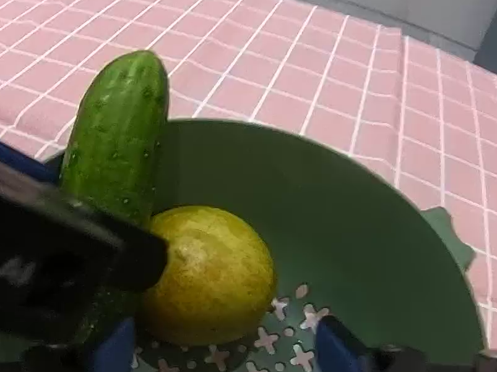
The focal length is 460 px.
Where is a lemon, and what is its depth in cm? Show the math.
Location: (213, 293)
Endpoints: (203, 344), (218, 208)
Size in pixels = √((218 − 203)² + (344 − 208)²) = 137 px
Actual size ≈ 5.8 cm
Depth = focal length × actual size / size in pixels = 460 × 5.8 / 137 = 19.5 cm
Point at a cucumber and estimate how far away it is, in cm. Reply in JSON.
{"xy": [114, 144], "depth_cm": 15.9}
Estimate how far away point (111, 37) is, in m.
0.398
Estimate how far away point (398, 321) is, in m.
0.189
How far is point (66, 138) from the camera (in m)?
0.303
